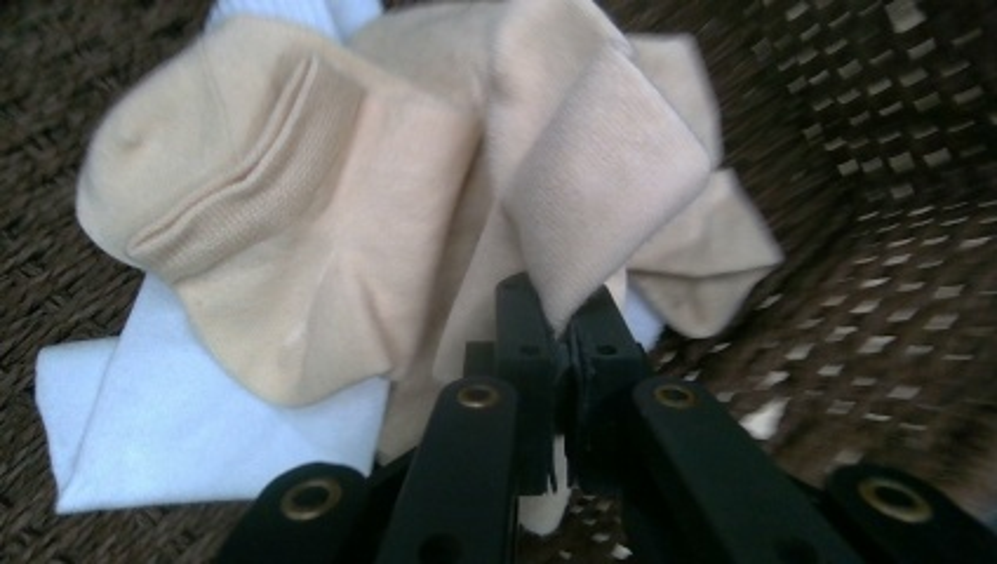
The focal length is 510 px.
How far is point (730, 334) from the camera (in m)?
0.207
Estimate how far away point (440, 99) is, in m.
0.152
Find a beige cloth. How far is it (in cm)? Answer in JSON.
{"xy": [299, 182], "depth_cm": 13.6}
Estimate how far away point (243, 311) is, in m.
0.147
